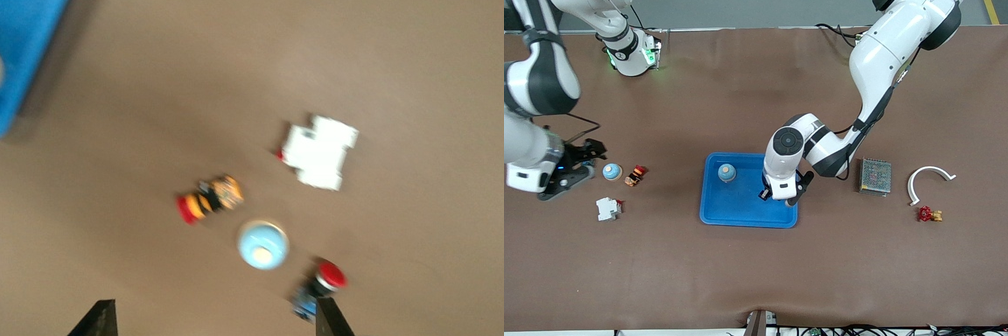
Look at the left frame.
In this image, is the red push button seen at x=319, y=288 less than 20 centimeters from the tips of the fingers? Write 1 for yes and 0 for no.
0
